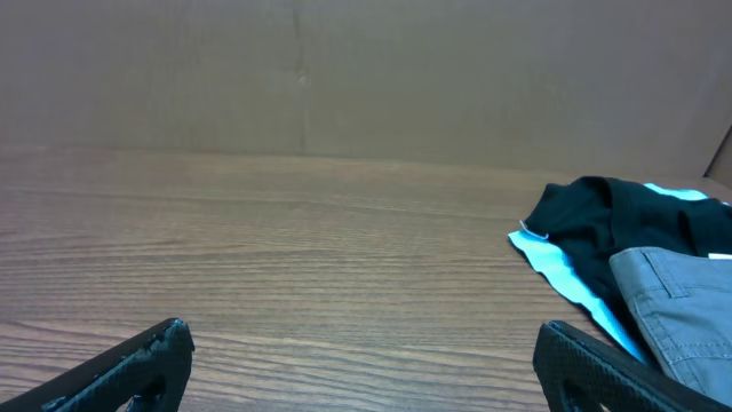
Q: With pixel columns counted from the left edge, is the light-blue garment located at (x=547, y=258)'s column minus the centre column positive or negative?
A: positive
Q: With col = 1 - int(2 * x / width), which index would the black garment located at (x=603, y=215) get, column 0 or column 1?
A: column 0
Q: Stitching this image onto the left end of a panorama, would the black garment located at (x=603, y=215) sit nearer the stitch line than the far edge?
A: yes
